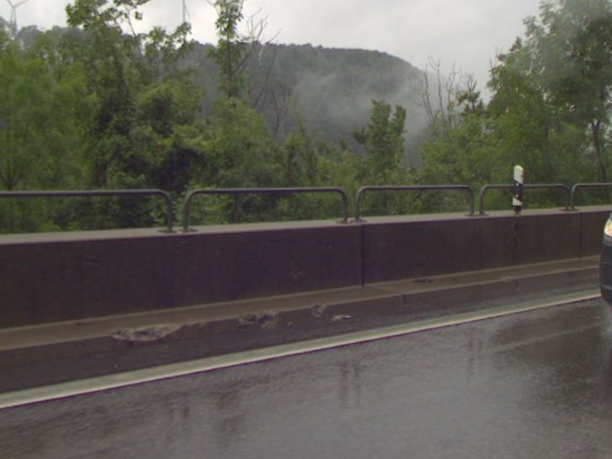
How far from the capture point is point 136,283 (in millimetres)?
8016

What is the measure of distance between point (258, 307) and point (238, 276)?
514 millimetres

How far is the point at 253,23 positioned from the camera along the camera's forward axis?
24.5 meters

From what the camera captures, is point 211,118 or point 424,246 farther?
point 211,118

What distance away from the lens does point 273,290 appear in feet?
30.2

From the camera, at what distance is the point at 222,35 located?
77.5 feet

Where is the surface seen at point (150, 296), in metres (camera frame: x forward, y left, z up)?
(8.15, 1.47, -0.60)

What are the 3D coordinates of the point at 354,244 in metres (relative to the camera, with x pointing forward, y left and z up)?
(10.03, -0.55, -0.16)

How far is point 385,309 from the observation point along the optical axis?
9311 mm

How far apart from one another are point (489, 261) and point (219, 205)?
4.67 m

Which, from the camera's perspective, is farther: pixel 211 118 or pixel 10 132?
pixel 211 118

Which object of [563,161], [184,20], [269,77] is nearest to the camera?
[184,20]

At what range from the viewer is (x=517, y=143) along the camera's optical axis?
22.8 metres

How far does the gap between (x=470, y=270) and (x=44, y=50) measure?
677 cm

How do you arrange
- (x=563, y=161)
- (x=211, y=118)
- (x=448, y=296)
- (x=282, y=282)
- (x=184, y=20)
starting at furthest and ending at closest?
(x=563, y=161) > (x=184, y=20) > (x=211, y=118) > (x=448, y=296) > (x=282, y=282)

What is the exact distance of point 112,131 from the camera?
16462 mm

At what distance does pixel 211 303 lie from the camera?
852cm

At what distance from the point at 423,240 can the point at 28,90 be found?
562cm

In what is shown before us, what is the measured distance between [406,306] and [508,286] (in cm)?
210

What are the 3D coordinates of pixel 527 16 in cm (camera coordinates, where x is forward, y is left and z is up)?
(2444, -624, 582)

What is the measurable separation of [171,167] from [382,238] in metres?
7.16

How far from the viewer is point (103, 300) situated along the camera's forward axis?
775cm

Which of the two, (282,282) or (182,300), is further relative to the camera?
(282,282)
